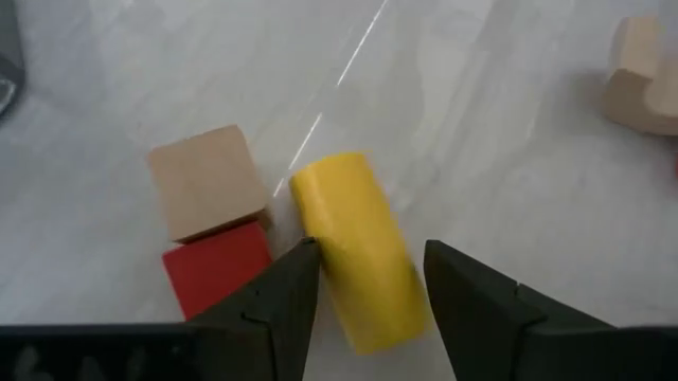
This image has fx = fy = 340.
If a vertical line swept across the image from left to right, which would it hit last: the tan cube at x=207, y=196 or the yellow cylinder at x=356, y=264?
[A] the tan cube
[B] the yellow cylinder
B
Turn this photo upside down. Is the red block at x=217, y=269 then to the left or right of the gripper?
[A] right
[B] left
A
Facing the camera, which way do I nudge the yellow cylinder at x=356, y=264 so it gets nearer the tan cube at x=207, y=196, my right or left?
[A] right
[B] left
A
